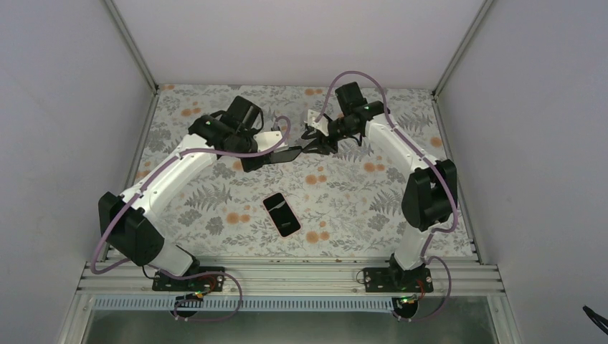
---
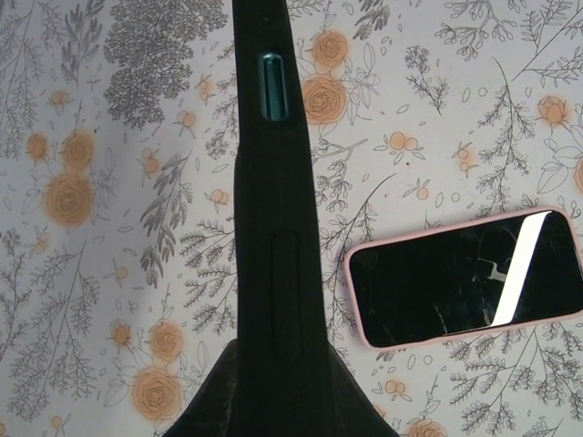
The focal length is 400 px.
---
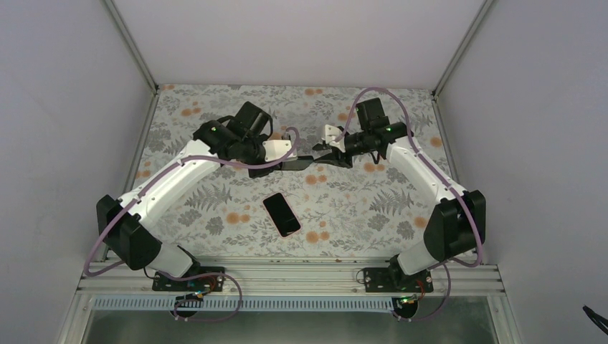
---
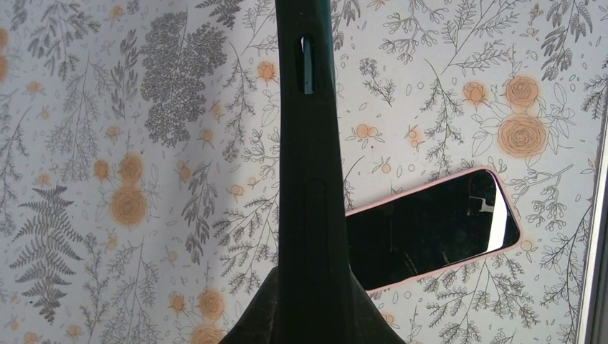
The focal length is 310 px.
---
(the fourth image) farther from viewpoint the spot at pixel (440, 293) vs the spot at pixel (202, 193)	The spot at pixel (202, 193)
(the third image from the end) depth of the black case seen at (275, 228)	5.9 cm
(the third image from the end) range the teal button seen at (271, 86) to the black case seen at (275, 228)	3.0 cm
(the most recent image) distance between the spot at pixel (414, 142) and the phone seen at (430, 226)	7.8 cm
